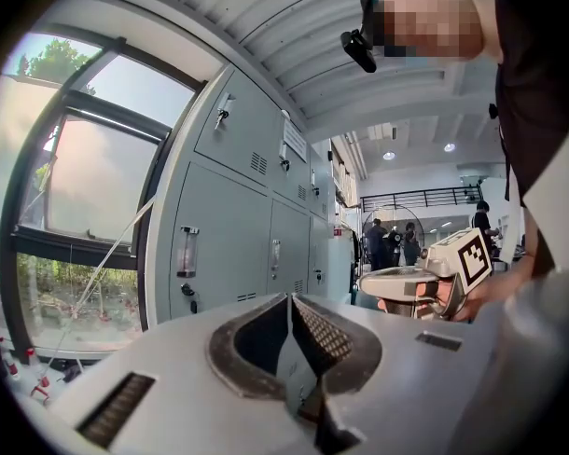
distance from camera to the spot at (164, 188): 25 cm
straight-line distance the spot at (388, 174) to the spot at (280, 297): 690 cm
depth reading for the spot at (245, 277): 39 cm
